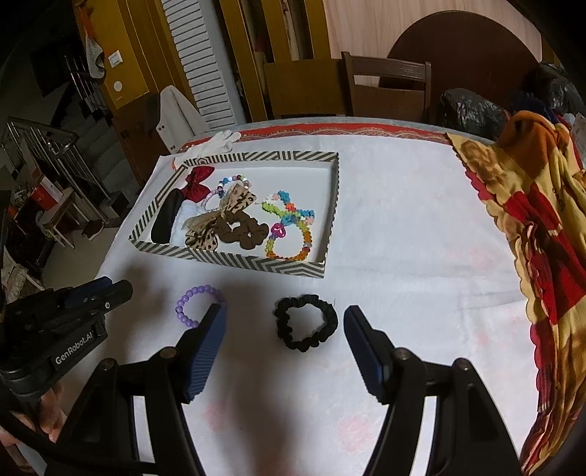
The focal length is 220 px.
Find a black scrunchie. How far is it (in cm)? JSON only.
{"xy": [330, 318], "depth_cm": 22.6}
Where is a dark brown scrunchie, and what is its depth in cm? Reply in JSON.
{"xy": [251, 233], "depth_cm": 30.2}
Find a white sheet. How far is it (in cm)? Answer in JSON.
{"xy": [418, 253], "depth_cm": 26.1}
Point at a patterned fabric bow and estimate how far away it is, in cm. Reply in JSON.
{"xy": [200, 233], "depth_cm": 28.4}
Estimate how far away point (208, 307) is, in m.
0.265
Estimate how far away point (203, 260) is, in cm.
30.0
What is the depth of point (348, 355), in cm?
20.9
